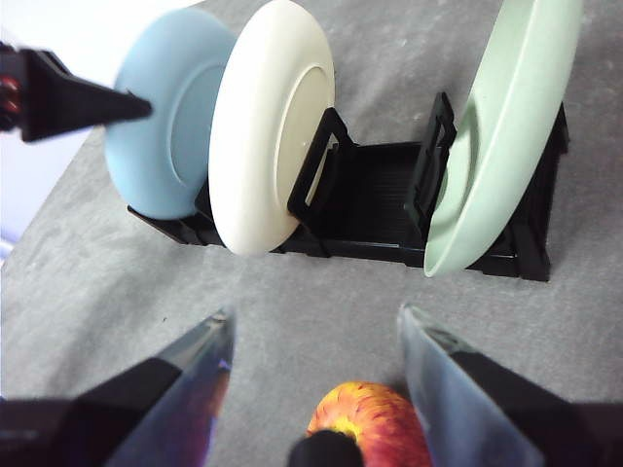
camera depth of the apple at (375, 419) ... 9.5 inches
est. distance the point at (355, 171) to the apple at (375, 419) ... 9.6 inches
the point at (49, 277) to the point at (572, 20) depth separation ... 19.2 inches
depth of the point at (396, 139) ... 16.9 inches
